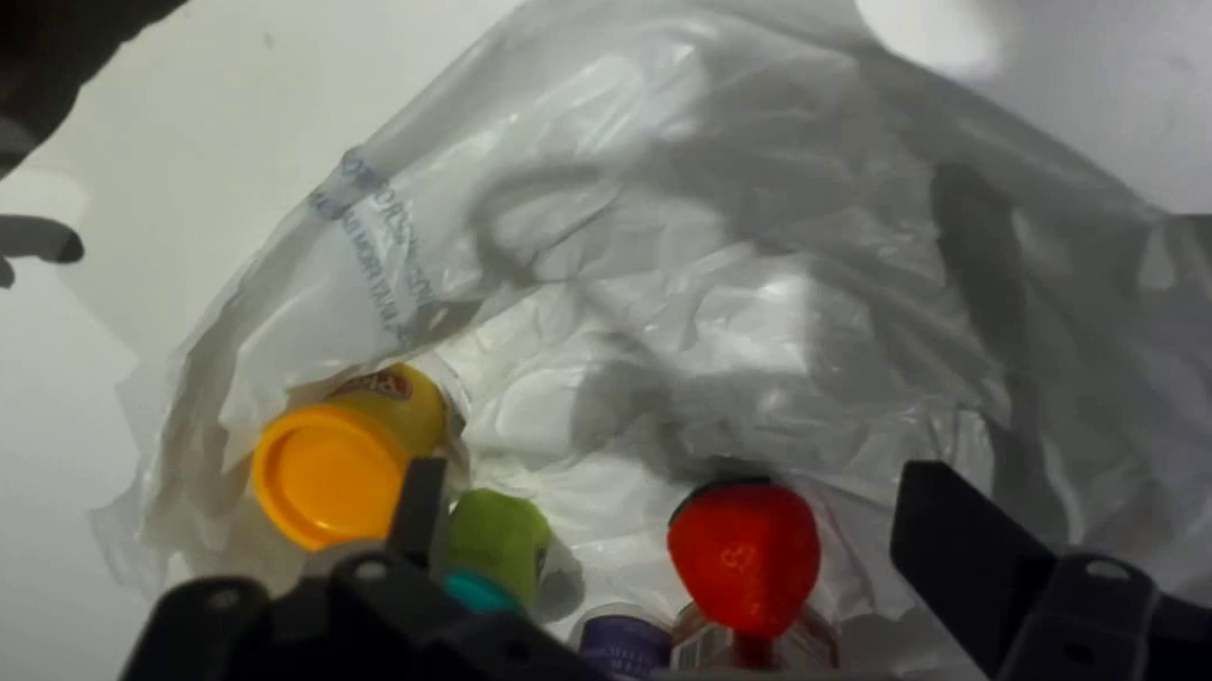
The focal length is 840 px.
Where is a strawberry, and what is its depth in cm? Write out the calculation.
Position in the image: (744, 547)
Edge pixels: (671, 521), (815, 583)
Span in pixels = √((815 - 671)² + (583 - 521)²) = 157 px
Physical span ≈ 4.5 cm
Distance = focal length × physical span / span in pixels = 840 × 4.5 / 157 = 24.1 cm
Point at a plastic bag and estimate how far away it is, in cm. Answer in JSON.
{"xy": [738, 259], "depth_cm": 23.2}
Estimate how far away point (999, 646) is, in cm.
12.8
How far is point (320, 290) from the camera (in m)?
0.221
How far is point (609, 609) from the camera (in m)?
0.303
